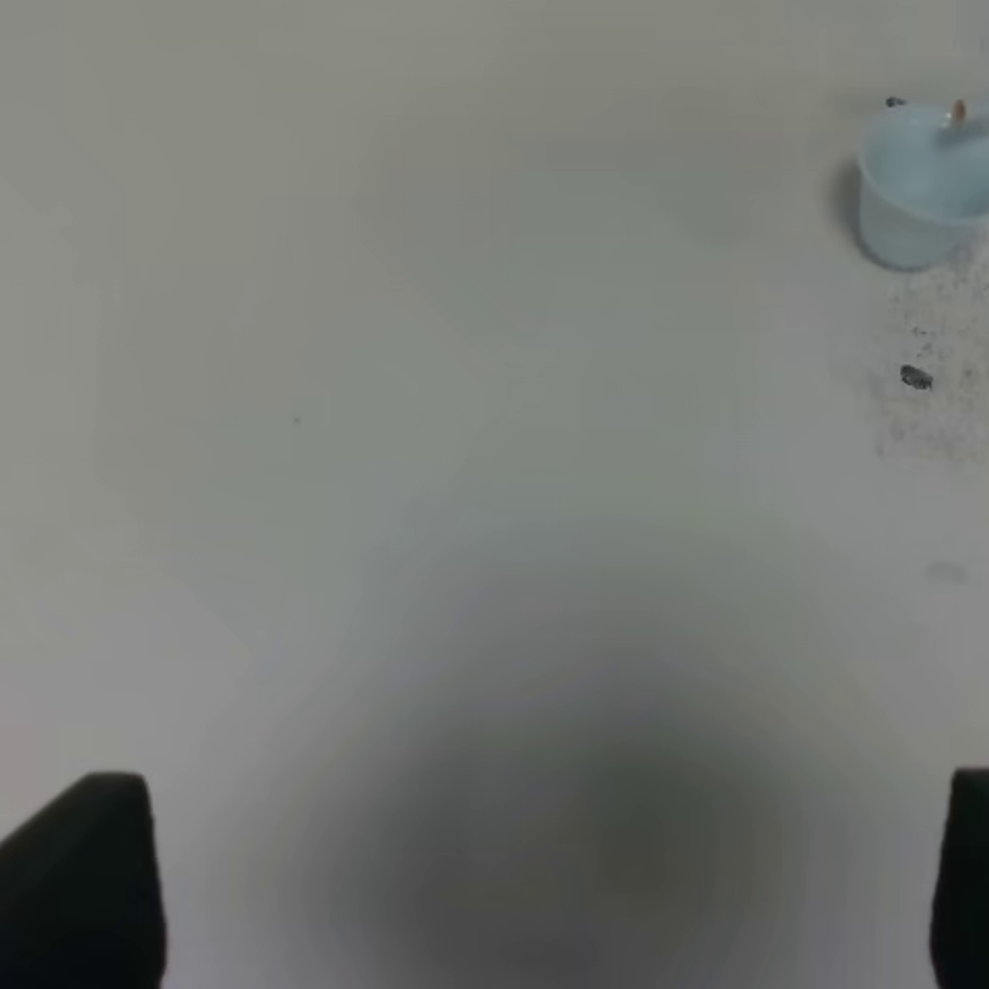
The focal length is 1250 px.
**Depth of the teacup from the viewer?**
I'd estimate 47.8 cm.

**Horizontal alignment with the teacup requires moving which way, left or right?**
It's right for the teacup.

